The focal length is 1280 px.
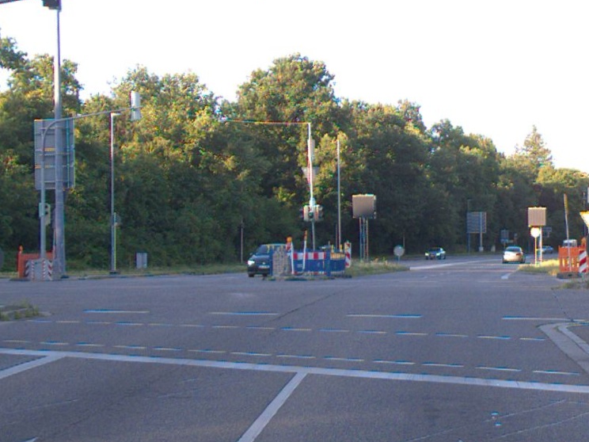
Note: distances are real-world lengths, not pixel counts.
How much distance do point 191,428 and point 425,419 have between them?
1925 mm

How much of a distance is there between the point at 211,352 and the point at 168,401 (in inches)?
189

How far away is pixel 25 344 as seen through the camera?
1864 cm

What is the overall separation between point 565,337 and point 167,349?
18.5ft

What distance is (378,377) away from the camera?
1371 cm

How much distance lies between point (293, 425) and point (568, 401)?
275 cm

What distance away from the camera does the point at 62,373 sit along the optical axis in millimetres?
14451

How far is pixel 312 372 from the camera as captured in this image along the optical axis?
14345 mm

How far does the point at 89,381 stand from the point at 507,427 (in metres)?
5.27

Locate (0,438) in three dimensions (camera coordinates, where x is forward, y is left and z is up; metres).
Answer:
(10.05, 2.22, -1.58)

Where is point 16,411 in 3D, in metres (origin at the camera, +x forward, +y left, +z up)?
(11.53, 2.42, -1.59)

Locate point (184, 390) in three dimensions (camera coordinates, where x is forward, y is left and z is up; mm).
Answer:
(12995, 1084, -1619)

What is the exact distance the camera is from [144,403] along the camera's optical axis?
1197cm

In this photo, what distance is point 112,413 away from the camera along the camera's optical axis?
11324 millimetres

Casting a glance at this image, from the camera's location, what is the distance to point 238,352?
16.8m

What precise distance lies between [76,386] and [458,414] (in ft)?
14.4

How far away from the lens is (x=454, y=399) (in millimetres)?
11744

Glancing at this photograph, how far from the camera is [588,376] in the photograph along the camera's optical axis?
13.7 meters
